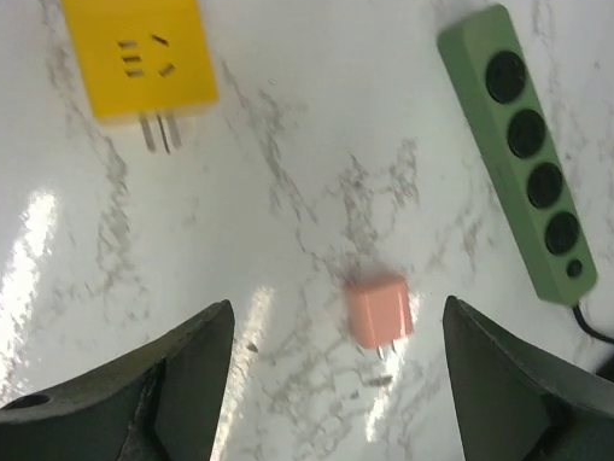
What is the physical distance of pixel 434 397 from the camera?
1.254ft

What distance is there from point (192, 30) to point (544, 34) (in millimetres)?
293

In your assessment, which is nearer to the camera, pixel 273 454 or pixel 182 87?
pixel 182 87

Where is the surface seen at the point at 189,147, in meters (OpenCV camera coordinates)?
(-0.071, -0.050, 0.297)

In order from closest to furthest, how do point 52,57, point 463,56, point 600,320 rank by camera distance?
point 52,57 → point 463,56 → point 600,320

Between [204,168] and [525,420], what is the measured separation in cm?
25.4

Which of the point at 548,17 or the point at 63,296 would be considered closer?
the point at 63,296

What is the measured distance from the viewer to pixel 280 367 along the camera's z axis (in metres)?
0.333

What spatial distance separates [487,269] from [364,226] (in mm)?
123

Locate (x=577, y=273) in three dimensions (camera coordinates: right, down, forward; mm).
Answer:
(227, 36, 379)

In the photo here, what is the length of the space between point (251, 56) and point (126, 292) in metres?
0.165

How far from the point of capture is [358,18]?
0.324 m

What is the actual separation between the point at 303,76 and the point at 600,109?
10.99 inches

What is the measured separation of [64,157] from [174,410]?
0.222 metres

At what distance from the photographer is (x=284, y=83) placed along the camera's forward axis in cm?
31.2

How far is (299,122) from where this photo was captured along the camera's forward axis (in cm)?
31.8

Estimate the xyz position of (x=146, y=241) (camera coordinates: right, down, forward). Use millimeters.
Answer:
(-97, 7, 295)

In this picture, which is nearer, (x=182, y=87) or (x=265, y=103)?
(x=182, y=87)

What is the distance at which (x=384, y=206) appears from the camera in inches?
13.62

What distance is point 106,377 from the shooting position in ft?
0.295

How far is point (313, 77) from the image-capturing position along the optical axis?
31.8 cm

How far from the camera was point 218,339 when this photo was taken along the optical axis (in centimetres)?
13.4

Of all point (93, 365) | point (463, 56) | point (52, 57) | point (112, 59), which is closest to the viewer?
point (112, 59)
